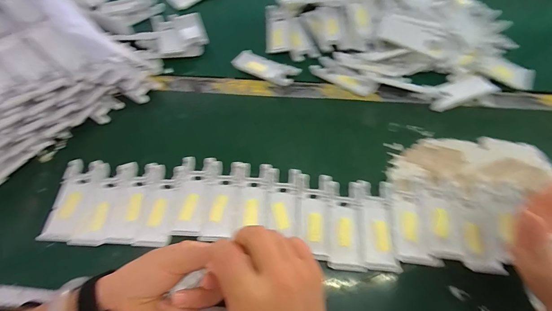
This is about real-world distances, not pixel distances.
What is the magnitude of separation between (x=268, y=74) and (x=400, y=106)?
22.0cm

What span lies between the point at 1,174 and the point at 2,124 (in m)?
0.082

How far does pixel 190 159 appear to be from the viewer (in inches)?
15.26

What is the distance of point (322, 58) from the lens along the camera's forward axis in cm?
48.7

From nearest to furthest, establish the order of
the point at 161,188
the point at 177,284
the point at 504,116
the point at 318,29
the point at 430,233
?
the point at 177,284 → the point at 430,233 → the point at 161,188 → the point at 504,116 → the point at 318,29

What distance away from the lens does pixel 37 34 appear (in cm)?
40.3

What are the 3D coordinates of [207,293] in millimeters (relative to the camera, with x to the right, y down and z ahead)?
(-65, 130, 264)

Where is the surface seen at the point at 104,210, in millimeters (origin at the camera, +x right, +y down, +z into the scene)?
(-223, 71, 363)

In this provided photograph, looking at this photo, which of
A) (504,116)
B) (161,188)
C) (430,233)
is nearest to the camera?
(430,233)

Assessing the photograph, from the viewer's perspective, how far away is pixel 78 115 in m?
0.414

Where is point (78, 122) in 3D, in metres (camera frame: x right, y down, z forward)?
(-0.296, -0.050, 0.419)

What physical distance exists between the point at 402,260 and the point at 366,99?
240 mm

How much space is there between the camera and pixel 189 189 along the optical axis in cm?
38.0

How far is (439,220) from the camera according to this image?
34.7cm

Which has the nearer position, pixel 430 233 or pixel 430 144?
pixel 430 233

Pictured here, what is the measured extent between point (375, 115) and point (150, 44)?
41.3 cm

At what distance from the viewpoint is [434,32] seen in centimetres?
46.4

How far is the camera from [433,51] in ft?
1.502

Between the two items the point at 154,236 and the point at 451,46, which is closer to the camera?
the point at 154,236

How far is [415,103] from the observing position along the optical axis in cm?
44.5

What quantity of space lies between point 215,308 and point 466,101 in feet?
1.479

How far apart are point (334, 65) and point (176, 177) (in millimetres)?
317

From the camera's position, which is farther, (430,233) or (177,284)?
(430,233)
